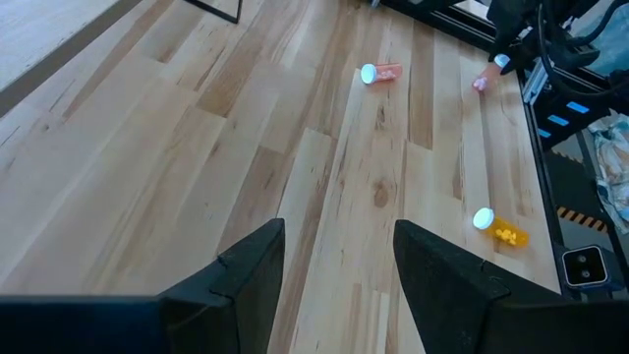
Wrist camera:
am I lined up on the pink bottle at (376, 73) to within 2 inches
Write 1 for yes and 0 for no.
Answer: 0
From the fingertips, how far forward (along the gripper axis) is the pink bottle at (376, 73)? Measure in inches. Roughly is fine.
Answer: The along-axis distance from the fingertips to the pink bottle at (376, 73) works out to 15 inches.
